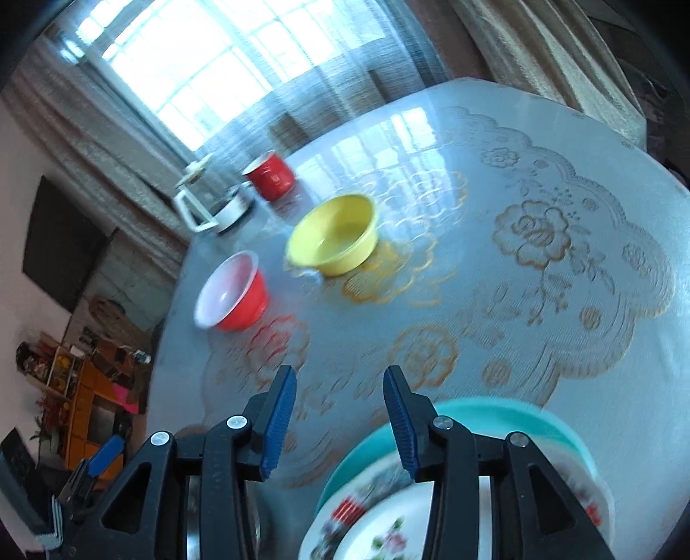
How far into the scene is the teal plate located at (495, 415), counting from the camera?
Around 14.0 cm.
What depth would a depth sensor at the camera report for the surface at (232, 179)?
Around 89.8 cm.
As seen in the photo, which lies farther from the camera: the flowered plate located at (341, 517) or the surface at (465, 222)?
The surface at (465, 222).
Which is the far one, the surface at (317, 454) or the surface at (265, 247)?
The surface at (265, 247).
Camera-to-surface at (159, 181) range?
Around 74.9 cm.
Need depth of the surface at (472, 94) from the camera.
Around 41.1 cm.
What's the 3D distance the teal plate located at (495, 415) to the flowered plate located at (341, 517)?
Around 11.9 cm.
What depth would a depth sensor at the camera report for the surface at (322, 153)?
Around 55.7 cm.
